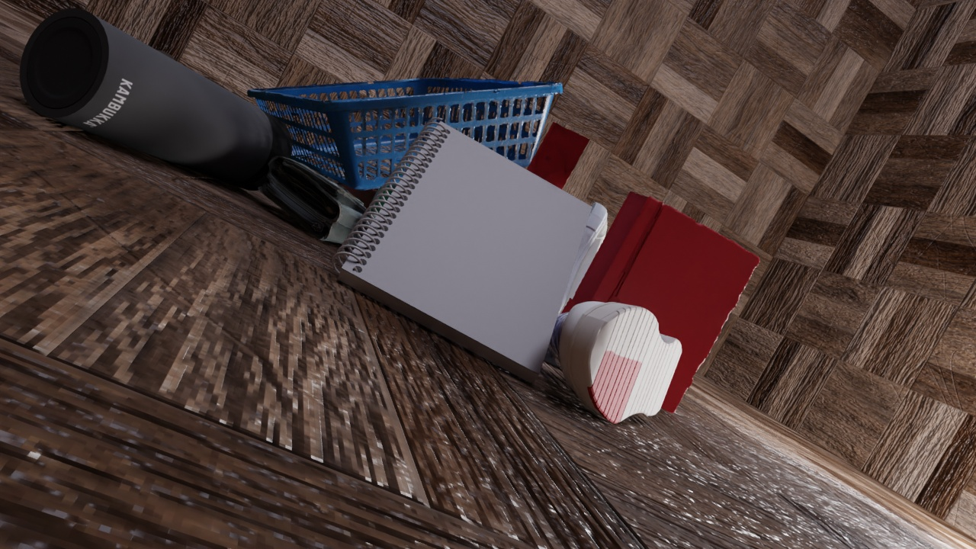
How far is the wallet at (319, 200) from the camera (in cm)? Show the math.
Edges: (267, 171), (353, 227)
Physical span across the line of sight: about 10.6 cm
Span in the image = sqrt((353 - 267)^2 + (227 - 171)^2) = 103 px
Focal length: about 700 px
Depth = focal length * physical span / span in the image = 700 * 10.6 / 103 = 72.0 cm
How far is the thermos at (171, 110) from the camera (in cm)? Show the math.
Edges: (25, 44), (266, 175)
Physical span across the line of sight: about 24.1 cm
Span in the image = sqrt((266 - 25)^2 + (175 - 44)^2) = 274 px
Depth = focal length * physical span / span in the image = 700 * 24.1 / 274 = 61.6 cm
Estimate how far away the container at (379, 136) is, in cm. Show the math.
Edges: (260, 109), (562, 89)
Physical span across the line of sight: about 35.1 cm
Span in the image = sqrt((562 - 260)^2 + (109 - 89)^2) = 303 px
Depth = focal length * physical span / span in the image = 700 * 35.1 / 303 = 81.1 cm
